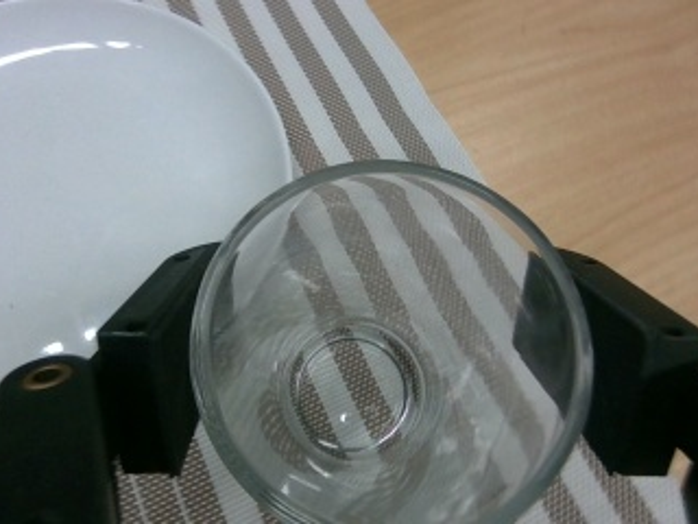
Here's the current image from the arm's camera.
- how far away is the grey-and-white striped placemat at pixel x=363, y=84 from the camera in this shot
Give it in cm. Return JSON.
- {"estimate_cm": 22.8}
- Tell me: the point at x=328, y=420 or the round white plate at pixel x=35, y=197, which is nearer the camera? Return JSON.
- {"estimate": "point at x=328, y=420"}
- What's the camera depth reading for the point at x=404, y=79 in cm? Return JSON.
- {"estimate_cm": 23.1}
